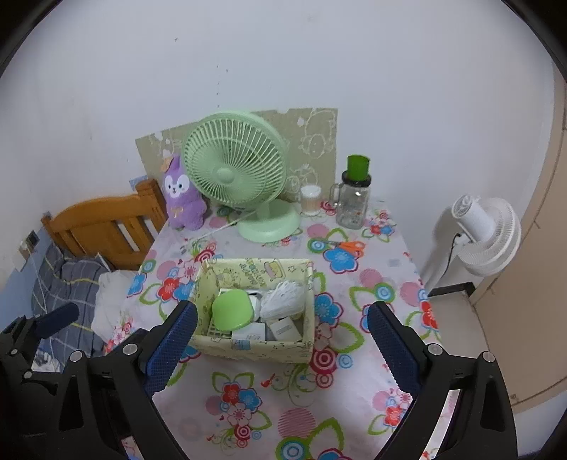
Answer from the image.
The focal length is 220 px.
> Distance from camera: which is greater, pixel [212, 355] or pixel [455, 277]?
pixel [455, 277]
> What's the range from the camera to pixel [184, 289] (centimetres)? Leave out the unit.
45.3
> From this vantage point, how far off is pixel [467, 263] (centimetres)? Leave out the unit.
53.0
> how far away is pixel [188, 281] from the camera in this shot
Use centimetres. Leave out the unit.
47.1
